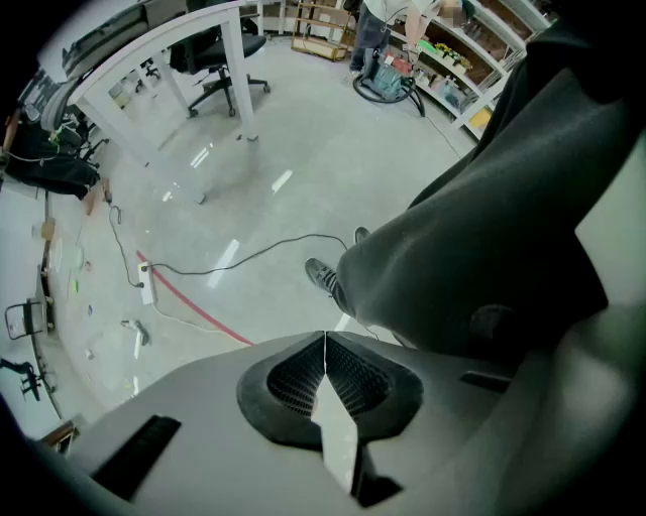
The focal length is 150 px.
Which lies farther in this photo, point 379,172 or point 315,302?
point 379,172

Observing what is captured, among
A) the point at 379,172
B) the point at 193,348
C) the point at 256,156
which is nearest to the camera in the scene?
the point at 193,348

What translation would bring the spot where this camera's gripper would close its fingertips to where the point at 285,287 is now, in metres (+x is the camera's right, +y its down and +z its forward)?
(-0.200, 0.093, 0.615)

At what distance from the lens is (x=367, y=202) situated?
85.5cm

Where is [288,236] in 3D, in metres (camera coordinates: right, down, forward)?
(-0.182, -0.109, 0.752)

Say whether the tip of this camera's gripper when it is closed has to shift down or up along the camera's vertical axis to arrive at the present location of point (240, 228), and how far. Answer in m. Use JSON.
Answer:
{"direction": "up", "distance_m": 0.205}

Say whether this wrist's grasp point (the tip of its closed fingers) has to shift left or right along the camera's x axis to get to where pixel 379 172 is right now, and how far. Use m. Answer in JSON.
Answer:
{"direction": "right", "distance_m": 0.350}

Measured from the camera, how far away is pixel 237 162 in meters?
0.74

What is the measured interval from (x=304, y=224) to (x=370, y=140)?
819mm

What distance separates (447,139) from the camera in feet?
3.59

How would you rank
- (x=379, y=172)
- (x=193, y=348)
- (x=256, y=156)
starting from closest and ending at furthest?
(x=193, y=348)
(x=256, y=156)
(x=379, y=172)

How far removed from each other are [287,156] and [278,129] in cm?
26.0

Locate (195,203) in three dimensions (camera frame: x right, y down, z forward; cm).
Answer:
(-71.7, -30.6, 67.1)

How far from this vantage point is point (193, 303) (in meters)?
0.62

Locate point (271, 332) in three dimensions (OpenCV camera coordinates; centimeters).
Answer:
(-26.4, 36.9, 69.0)

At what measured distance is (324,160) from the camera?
83.4 centimetres

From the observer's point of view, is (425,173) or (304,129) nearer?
(304,129)

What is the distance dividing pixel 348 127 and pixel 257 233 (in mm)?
985

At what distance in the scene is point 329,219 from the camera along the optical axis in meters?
0.80

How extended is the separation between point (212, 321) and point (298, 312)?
0.45m

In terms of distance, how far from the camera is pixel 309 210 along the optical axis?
30.93 inches

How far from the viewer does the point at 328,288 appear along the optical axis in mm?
732

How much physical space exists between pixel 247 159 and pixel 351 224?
722mm

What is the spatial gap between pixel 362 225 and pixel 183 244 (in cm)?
99.3

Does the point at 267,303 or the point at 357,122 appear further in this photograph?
the point at 357,122

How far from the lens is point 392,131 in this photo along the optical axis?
96.9 centimetres

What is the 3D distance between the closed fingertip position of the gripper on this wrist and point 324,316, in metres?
0.69
